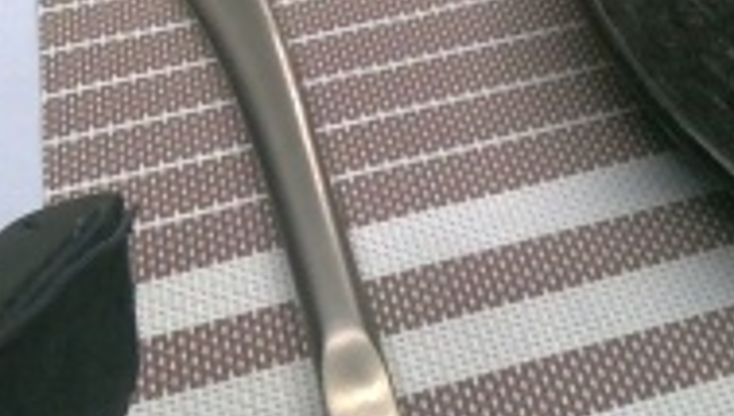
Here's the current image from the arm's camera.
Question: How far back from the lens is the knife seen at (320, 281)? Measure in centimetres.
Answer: Approximately 14.5cm

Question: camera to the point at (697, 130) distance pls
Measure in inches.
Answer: Approximately 5.4in

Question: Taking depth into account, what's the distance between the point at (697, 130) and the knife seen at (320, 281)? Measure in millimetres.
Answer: Approximately 68mm

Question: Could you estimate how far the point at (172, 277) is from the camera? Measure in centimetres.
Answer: Approximately 15.4cm

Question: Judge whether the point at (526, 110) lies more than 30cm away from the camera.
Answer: No

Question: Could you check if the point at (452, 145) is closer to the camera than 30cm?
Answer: Yes

